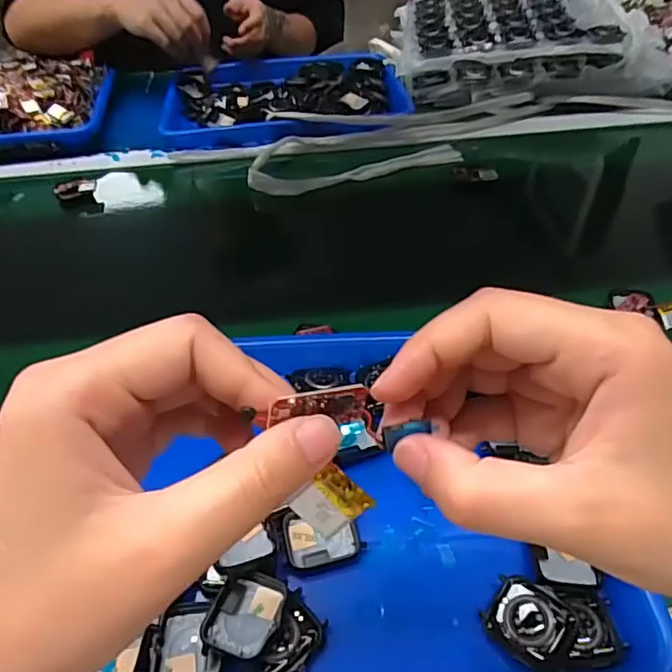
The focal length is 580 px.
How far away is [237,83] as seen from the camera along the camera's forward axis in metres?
0.843

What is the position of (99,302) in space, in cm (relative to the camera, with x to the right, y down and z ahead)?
(-74.6, -10.4, 182.4)

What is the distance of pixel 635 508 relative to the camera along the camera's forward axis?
0.494ft

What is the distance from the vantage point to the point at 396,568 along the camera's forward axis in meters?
0.329

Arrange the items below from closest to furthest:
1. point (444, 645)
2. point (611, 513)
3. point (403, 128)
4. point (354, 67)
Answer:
point (611, 513) → point (444, 645) → point (403, 128) → point (354, 67)

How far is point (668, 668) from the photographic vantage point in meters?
0.272

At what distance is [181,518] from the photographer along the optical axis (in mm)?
134

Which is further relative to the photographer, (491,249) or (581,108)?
(491,249)

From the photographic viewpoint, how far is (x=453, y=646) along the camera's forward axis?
30.2 centimetres

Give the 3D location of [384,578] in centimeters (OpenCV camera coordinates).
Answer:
(2.7, 13.7, 32.6)

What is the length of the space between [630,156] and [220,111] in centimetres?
131.4

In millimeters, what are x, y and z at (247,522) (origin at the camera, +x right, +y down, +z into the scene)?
(-21, 45, 140)

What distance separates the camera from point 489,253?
2031 millimetres

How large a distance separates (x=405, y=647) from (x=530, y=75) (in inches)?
27.92

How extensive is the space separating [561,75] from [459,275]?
4.394 feet

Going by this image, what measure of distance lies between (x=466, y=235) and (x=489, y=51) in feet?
4.250

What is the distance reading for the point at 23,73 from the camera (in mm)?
789

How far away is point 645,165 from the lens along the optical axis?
63.53 inches

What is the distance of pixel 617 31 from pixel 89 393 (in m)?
0.830

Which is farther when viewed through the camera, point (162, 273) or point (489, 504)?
point (162, 273)

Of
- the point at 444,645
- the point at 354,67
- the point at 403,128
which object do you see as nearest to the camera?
the point at 444,645

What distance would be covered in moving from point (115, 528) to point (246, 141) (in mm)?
681

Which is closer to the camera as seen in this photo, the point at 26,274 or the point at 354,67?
the point at 354,67
